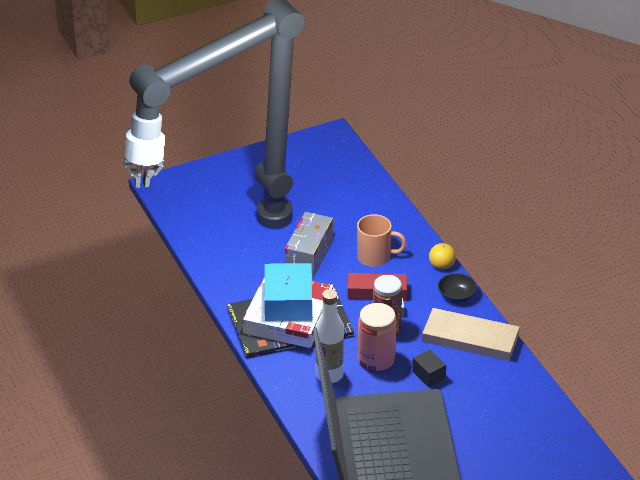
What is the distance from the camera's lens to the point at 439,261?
166.33 inches

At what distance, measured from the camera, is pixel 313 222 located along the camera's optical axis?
14.021 feet

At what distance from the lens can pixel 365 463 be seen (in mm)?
3788

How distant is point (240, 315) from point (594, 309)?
61.28 inches

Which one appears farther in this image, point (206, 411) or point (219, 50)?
point (206, 411)

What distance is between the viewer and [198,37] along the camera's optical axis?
20.953ft

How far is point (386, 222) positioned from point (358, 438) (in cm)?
61.9

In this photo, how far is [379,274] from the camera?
13.753 ft

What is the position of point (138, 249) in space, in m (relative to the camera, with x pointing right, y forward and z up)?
(-0.542, 5.542, -0.028)

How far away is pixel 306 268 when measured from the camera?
13.389ft

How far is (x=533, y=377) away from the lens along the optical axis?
3.994 m

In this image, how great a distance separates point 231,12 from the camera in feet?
21.335

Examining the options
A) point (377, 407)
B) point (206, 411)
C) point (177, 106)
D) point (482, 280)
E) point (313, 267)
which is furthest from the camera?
point (177, 106)

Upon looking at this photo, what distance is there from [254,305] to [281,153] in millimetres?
386

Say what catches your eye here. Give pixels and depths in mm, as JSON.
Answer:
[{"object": "box", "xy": [470, 334], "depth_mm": 4058}]

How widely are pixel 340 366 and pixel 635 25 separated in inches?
108.25

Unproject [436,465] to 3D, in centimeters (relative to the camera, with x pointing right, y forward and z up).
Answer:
(23.7, 378.5, -46.0)

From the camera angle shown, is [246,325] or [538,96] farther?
[538,96]
